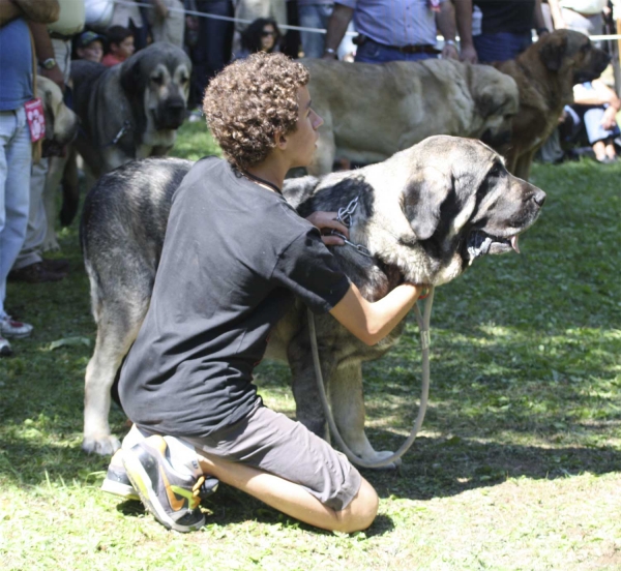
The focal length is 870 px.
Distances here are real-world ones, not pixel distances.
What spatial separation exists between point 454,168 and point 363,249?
48cm

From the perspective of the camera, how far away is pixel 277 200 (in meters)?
3.08

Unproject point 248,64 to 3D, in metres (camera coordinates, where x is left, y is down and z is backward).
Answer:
(0.22, -0.80, -3.17)

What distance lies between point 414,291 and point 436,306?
3.33 metres

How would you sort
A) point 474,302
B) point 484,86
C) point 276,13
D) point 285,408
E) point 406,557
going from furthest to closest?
point 276,13
point 484,86
point 474,302
point 285,408
point 406,557

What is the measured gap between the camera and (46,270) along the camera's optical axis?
23.6 feet

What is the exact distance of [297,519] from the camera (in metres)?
3.33

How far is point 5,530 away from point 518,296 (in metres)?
4.79

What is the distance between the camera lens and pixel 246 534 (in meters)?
3.21

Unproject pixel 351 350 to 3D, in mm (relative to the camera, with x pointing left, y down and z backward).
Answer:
(-169, 268, -3623)

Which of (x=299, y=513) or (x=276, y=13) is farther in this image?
(x=276, y=13)

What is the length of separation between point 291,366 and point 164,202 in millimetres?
901

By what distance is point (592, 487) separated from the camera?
362 centimetres

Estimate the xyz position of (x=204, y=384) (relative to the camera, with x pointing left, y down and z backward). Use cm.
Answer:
(38, 35, -309)

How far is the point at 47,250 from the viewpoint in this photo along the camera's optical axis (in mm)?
7879

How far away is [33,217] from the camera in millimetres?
7113

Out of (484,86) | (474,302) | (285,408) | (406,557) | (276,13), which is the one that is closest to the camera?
(406,557)

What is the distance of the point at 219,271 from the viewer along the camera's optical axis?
3.08 metres

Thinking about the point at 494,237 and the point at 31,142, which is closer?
the point at 494,237

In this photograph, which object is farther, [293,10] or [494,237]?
[293,10]

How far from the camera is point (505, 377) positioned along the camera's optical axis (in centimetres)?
529

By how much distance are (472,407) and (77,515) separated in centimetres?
232

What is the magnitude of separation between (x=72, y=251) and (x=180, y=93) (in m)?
1.87
